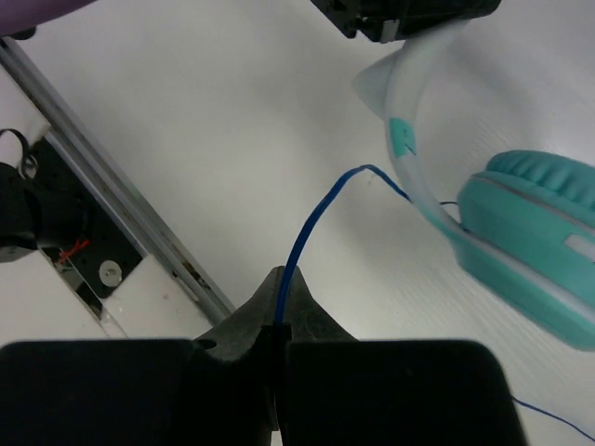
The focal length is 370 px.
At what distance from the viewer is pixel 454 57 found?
0.311 meters

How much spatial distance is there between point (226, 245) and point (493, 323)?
25.4 cm

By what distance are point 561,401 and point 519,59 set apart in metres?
0.282

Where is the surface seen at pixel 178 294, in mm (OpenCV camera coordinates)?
(-129, 72, 388)

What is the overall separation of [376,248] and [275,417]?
11.11 inches

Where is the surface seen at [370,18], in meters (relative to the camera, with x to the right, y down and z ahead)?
(0.028, -0.083, 0.145)

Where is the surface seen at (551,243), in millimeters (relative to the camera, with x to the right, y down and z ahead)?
(84, 6, 121)

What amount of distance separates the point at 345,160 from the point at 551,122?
6.65 inches

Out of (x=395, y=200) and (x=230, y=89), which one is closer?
(x=395, y=200)

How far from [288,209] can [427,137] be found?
14.1 centimetres

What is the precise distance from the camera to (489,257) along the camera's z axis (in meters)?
0.137

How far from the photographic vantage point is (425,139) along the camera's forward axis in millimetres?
319

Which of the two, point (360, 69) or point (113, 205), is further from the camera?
point (113, 205)

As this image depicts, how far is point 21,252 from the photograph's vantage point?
34.4 cm

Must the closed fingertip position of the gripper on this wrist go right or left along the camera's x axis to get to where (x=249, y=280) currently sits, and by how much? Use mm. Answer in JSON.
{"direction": "left", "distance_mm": 44}

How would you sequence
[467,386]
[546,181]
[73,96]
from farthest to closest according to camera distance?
1. [73,96]
2. [546,181]
3. [467,386]

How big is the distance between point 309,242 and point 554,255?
242mm

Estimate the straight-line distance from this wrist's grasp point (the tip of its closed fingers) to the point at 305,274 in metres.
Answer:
0.204

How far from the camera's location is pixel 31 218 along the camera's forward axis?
32.8 centimetres

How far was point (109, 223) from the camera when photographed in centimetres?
40.7

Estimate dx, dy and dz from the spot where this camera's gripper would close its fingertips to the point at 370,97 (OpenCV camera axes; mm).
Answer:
(49, -98, 76)

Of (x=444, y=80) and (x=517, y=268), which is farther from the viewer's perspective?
(x=444, y=80)

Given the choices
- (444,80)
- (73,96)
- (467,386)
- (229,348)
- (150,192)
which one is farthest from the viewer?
(73,96)

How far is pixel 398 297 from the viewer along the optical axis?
328 millimetres

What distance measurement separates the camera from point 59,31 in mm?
426

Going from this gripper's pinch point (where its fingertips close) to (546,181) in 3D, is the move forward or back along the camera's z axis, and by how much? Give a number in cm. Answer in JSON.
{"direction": "back", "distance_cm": 2.2}

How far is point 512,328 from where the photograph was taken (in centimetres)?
30.3
